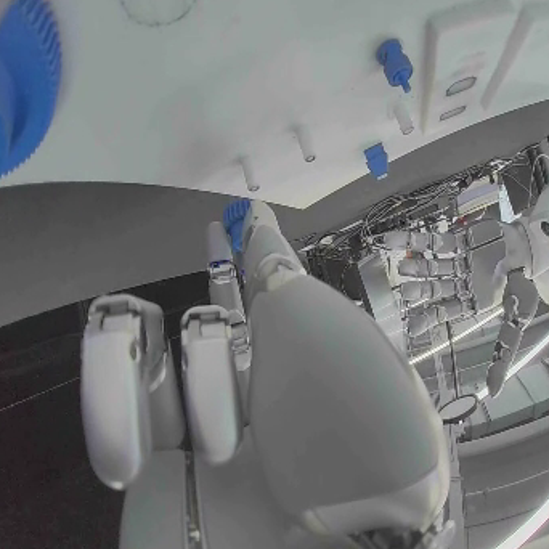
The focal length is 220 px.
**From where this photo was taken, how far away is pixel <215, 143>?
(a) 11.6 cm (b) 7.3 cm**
(a) 11.6 cm

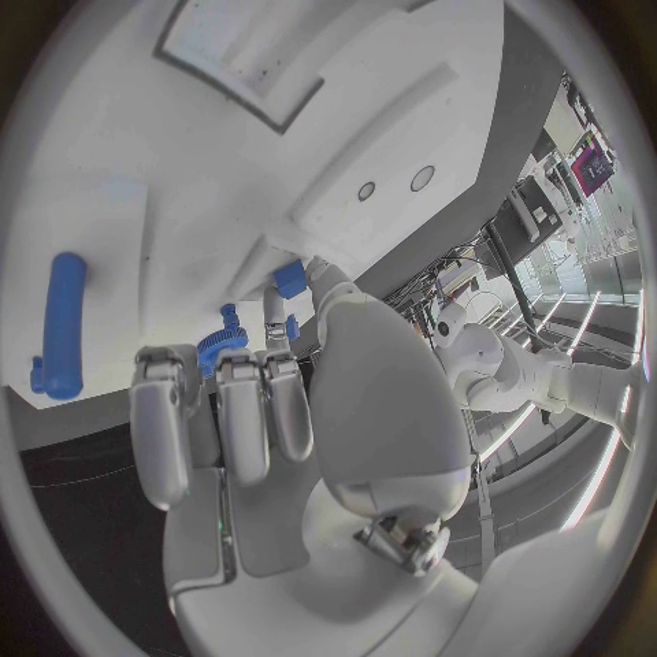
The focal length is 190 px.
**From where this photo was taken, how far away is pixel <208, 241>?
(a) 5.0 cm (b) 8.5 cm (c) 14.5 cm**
(b) 8.5 cm

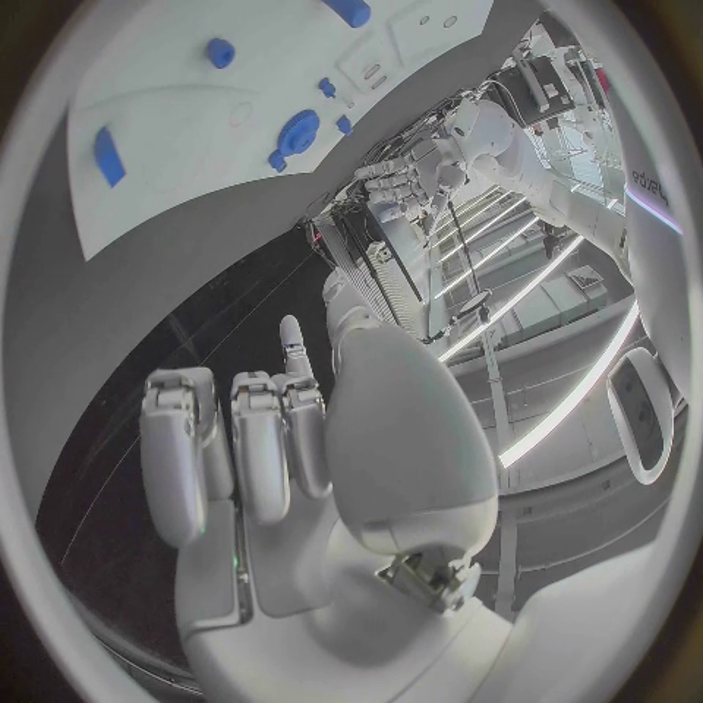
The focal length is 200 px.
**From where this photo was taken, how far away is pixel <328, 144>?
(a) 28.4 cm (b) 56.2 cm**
(a) 28.4 cm

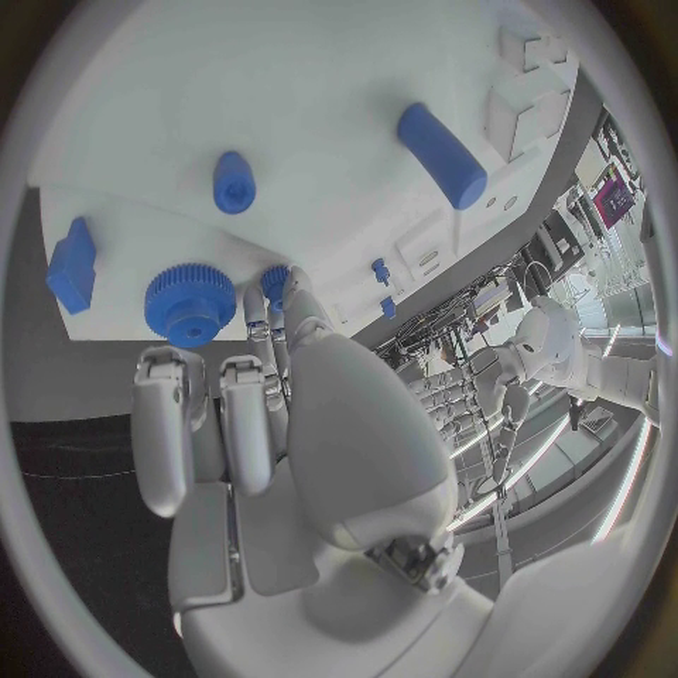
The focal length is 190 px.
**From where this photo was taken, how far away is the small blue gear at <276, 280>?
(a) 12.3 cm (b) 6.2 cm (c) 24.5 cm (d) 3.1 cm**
(a) 12.3 cm

